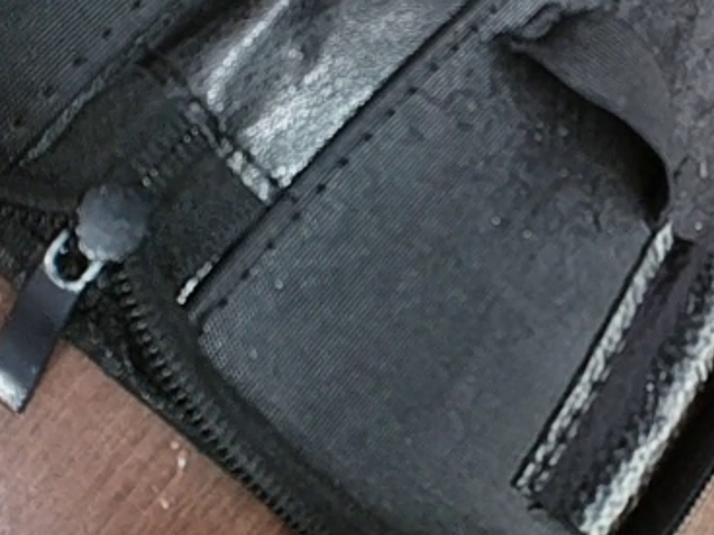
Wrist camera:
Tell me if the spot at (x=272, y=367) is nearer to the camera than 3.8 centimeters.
no
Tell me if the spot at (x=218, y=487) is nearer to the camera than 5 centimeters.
no
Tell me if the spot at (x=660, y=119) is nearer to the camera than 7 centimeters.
no
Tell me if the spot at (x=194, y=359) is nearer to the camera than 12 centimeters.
yes
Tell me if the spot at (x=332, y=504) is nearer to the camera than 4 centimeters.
no
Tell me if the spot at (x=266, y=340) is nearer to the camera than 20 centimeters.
yes
